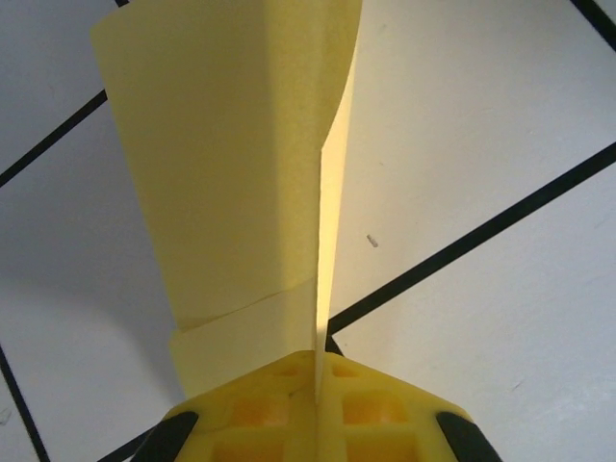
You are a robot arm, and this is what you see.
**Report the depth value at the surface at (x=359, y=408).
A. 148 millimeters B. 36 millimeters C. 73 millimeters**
C

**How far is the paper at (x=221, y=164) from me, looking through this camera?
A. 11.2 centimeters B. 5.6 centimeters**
A

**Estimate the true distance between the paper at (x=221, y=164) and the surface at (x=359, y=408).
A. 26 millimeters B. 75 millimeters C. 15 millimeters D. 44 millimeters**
B

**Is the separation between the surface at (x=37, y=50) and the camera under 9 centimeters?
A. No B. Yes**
A

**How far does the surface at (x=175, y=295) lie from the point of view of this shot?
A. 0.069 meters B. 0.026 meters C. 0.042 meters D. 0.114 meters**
D

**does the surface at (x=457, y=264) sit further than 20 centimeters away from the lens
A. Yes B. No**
B

